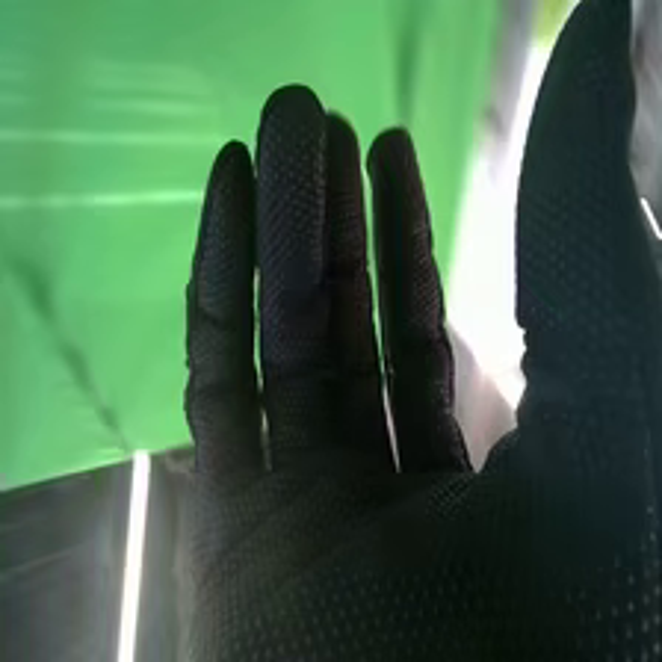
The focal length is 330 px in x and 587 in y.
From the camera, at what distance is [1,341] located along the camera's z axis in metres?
0.947

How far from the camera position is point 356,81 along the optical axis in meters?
1.074
